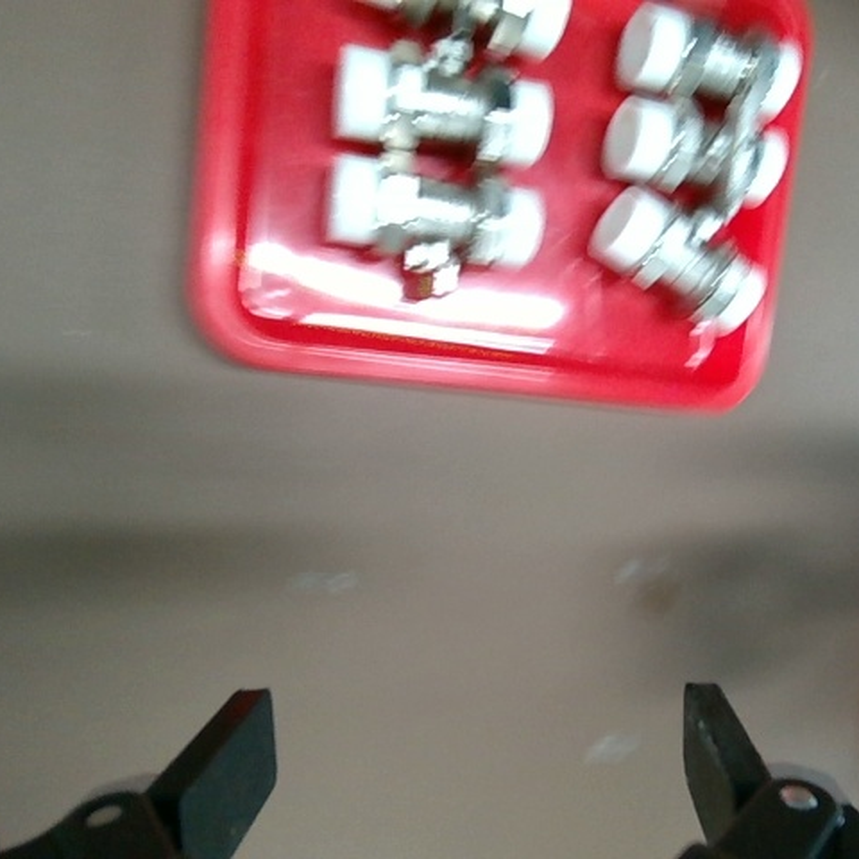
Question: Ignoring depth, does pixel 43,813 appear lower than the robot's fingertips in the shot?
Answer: yes

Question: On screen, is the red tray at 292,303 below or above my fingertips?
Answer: above

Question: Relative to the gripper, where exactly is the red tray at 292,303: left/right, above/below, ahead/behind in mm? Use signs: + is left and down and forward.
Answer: (+111, -114, +203)

